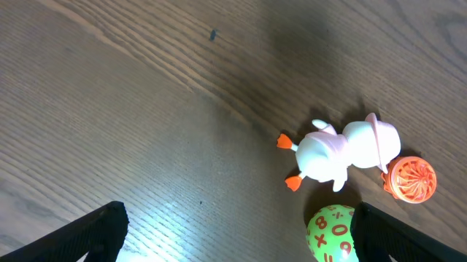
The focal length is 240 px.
Which way would a fan aimed from the orange spoked round toy at the ball push the air, left or right as seen by the camera?
1) right 2) left
=> 2)
If you nudge a selection box from the orange spoked round toy to the ball on this image using arrow keys, do you press left or right?
1) right 2) left
=> 2)
